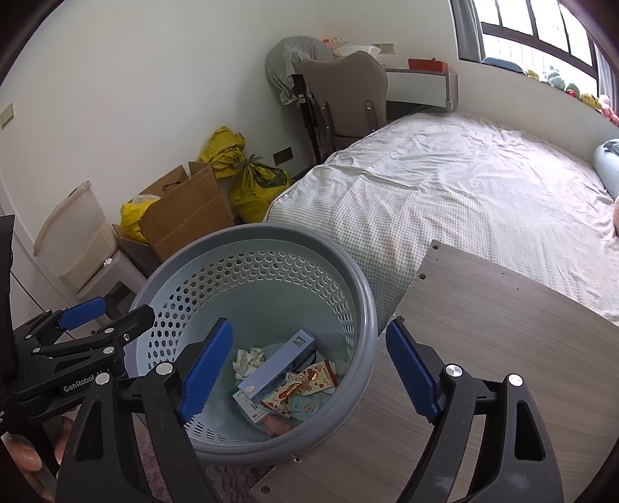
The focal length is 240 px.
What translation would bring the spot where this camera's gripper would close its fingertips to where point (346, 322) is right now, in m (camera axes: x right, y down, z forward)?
(0.039, 0.034, 0.127)

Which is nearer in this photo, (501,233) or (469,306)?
(469,306)

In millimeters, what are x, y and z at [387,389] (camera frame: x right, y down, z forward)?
(59, 99, 155)

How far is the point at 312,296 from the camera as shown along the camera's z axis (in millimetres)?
318

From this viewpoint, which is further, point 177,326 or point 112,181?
point 112,181

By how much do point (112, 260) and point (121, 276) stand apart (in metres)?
0.071

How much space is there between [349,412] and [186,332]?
9.86 inches

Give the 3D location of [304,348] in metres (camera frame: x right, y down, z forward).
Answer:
(-0.009, 0.145, 0.369)

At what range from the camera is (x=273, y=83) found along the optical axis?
1.161 metres

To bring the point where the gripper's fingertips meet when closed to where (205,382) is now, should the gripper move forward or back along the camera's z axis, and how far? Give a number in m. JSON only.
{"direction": "back", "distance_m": 0.053}

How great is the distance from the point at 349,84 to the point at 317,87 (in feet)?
0.676

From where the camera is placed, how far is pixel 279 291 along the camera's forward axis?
0.345 m

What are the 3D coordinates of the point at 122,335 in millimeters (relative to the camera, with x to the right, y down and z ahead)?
(-116, 47, 108)

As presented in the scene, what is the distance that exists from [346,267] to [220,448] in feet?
0.614

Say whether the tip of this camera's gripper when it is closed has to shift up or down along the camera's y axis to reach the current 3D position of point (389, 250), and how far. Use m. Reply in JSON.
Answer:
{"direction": "up", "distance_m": 0.052}

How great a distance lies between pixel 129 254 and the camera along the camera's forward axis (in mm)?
856

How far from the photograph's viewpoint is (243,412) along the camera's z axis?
13.49 inches

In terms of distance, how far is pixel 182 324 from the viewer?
0.935 feet

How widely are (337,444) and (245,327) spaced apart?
288 mm

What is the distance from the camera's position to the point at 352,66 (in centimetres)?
79.4

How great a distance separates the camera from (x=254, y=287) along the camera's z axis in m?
0.344

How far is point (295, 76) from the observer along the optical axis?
3.373 feet

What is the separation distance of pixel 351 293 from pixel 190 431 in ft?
0.658

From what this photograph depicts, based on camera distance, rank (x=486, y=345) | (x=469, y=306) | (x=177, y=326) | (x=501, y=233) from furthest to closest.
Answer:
1. (x=501, y=233)
2. (x=177, y=326)
3. (x=469, y=306)
4. (x=486, y=345)

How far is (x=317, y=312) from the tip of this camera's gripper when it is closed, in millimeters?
204

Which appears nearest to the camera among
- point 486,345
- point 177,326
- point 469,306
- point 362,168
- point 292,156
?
point 486,345

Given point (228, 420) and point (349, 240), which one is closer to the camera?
point (228, 420)
